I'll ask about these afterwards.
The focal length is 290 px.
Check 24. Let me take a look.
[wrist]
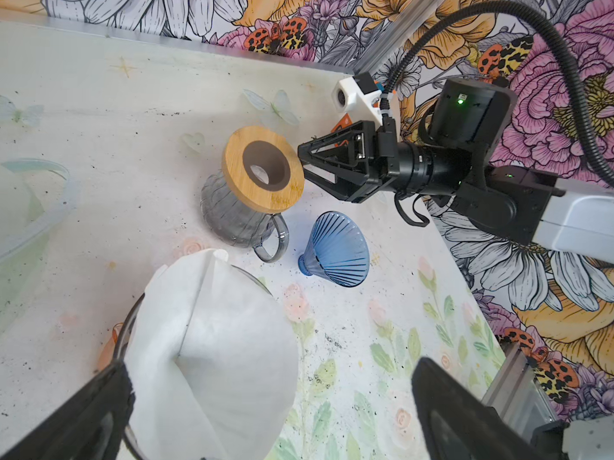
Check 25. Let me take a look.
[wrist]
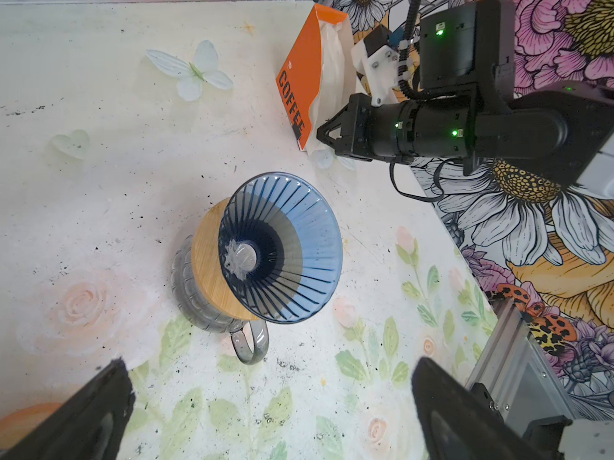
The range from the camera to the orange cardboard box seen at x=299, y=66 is 40.6 cm.
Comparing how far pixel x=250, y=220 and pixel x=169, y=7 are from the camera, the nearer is pixel x=250, y=220.
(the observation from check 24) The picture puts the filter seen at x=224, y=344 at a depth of 20.9 cm.
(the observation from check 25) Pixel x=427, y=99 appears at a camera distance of 30.4 cm.
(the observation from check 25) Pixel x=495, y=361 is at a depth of 56.9 cm.
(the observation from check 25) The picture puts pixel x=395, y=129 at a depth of 32.4 cm.
